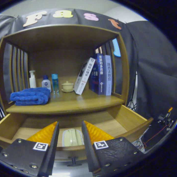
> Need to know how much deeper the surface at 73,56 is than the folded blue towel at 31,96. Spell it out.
Thirty-one centimetres
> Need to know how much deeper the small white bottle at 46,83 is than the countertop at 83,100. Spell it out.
Twelve centimetres
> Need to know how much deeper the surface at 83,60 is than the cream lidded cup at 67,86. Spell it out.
Twelve centimetres
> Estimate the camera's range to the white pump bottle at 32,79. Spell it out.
Forty-three centimetres
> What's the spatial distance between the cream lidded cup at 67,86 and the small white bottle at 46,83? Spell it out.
Fifteen centimetres
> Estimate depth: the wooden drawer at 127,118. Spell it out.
Thirty centimetres
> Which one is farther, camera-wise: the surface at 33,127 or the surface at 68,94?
The surface at 68,94
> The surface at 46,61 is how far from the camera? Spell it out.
Fifty-one centimetres
